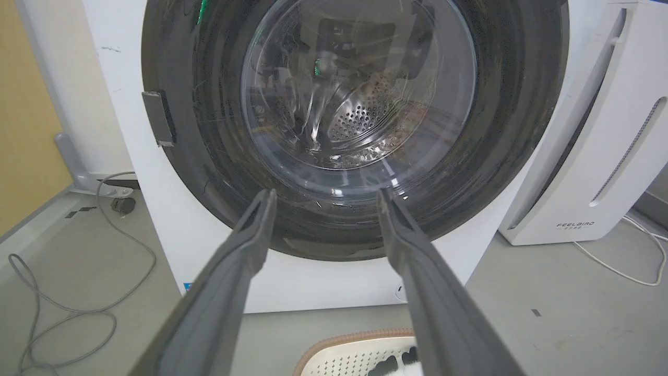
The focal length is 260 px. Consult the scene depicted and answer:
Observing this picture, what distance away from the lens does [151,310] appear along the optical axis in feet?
1.868

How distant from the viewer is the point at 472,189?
1.241 feet

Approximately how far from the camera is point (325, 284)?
1.704 feet

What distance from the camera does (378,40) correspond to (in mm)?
329

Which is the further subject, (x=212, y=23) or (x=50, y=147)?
(x=50, y=147)

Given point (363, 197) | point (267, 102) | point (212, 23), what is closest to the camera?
point (212, 23)

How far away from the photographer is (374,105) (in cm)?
38.4

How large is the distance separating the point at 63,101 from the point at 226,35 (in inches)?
33.89

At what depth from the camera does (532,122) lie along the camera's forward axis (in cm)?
32.3

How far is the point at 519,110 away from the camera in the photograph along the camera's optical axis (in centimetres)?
31.9

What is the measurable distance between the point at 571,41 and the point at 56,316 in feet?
3.546

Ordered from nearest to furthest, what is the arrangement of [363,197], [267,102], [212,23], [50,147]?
[212,23] → [267,102] → [363,197] → [50,147]

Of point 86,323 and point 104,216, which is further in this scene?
point 104,216

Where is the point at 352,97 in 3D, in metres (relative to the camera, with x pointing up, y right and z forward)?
(0.122, 0.031, 0.375)

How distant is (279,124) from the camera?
0.370 m

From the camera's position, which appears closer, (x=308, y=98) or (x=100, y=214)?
(x=308, y=98)

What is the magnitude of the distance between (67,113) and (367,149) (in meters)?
0.976

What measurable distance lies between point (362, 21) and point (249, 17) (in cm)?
13.4

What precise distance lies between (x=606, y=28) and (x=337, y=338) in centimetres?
82.1

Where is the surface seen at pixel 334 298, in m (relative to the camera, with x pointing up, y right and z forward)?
(-0.255, 0.009, 0.549)

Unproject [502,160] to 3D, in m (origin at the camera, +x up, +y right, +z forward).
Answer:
(0.029, 0.242, 0.353)

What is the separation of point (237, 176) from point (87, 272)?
2.104 ft

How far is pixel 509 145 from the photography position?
13.47 inches
